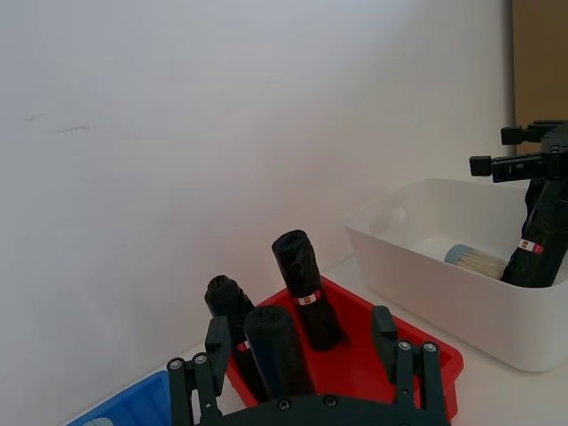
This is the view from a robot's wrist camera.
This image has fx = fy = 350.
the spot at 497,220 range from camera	500 mm
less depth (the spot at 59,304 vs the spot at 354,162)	The spot at 59,304
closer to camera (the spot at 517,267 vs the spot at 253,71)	The spot at 517,267
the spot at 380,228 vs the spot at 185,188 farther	The spot at 380,228
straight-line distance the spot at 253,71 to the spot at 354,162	237 mm
